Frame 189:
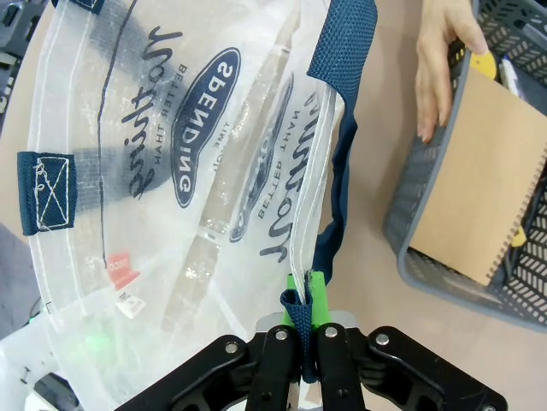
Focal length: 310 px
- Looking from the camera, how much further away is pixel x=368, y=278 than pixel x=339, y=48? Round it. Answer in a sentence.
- The depth of pixel x=368, y=278 exceeds that of pixel x=339, y=48 by 27 cm.
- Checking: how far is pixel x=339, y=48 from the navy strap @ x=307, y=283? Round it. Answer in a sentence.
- The direct distance between pixel x=339, y=48 and the navy strap @ x=307, y=283 works out to 9 cm.
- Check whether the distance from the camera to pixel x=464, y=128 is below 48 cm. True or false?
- true
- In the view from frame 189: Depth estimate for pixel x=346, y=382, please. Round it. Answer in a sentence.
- Seen from the camera, pixel x=346, y=382 lies at a depth of 7 cm.
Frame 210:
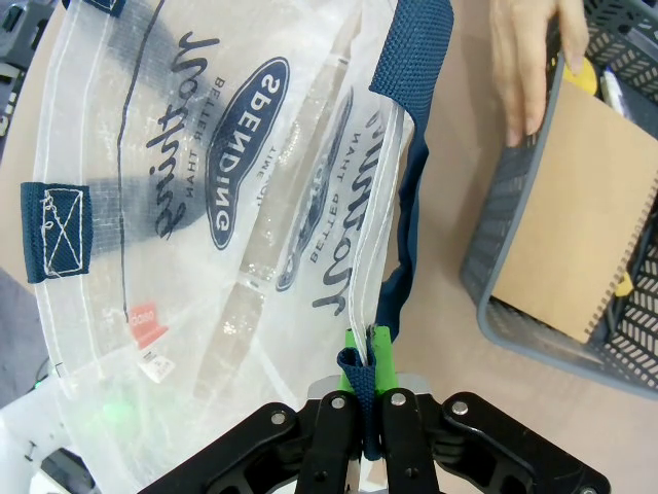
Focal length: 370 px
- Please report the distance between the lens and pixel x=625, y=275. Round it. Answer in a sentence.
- From the viewpoint of this photo, pixel x=625, y=275 is 31 cm away.
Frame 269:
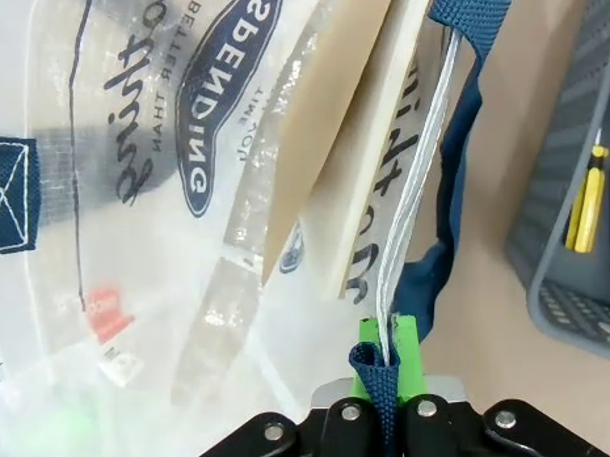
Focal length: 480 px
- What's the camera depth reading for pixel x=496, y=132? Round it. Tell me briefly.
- The depth of pixel x=496, y=132 is 33 cm.
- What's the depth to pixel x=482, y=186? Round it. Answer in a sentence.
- The distance between the camera and pixel x=482, y=186 comes out to 34 cm.
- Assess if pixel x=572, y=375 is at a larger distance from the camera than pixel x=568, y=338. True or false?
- true
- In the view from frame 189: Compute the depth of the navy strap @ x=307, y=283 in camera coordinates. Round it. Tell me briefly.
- The navy strap @ x=307, y=283 sits 12 cm from the camera.
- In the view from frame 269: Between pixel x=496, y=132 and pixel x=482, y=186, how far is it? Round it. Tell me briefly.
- The Euclidean distance from pixel x=482, y=186 to pixel x=496, y=132 measures 4 cm.
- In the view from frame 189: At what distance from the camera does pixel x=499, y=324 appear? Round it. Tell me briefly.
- Pixel x=499, y=324 is at a depth of 36 cm.
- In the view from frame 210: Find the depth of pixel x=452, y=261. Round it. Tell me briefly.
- The camera depth at pixel x=452, y=261 is 35 cm.
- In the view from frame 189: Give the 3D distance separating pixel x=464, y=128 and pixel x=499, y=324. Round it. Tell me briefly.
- Pixel x=464, y=128 and pixel x=499, y=324 are 30 cm apart.
